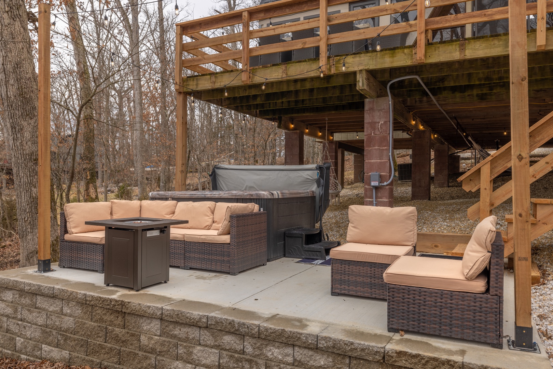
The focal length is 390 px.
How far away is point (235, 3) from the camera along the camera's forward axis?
15.2 m

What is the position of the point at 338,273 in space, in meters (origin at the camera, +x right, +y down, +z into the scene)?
(0.57, 0.81, 3.55)

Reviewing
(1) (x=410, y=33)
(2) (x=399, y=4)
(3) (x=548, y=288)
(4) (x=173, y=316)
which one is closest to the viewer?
(4) (x=173, y=316)

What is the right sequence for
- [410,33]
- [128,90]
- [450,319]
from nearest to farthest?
[450,319], [410,33], [128,90]

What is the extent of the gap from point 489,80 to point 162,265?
571 centimetres

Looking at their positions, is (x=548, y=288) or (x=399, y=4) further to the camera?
(x=399, y=4)

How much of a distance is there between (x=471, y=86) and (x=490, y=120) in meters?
4.20

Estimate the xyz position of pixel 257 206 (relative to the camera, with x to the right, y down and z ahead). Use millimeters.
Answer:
(-249, 281, 4961)

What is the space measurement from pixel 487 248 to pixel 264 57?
713 cm

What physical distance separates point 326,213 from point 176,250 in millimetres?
6160

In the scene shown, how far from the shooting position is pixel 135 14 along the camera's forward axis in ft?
40.0

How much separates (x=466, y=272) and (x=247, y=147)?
42.1 ft

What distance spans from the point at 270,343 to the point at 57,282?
2553mm

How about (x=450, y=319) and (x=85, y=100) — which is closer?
(x=450, y=319)

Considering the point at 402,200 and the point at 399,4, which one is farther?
the point at 402,200

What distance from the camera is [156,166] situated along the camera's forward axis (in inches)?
602

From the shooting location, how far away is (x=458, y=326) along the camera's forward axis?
8.23ft

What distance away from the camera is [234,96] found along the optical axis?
7297 mm

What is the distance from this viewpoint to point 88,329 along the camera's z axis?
355 centimetres

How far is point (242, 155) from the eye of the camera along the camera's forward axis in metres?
14.8

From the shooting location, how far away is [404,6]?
5.12 m

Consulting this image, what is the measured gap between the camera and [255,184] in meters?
7.16

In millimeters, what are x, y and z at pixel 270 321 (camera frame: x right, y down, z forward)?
(-47, 990, 2811)
